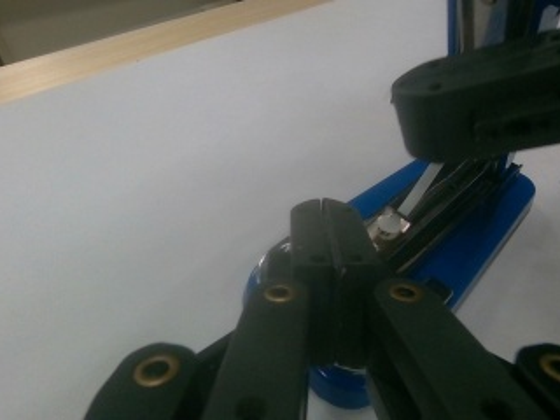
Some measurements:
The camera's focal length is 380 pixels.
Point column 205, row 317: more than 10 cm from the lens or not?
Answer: yes
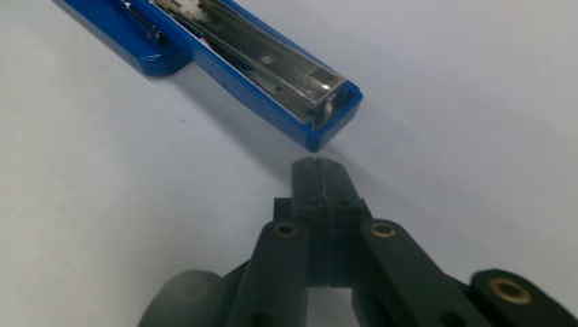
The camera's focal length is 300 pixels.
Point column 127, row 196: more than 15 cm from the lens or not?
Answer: no
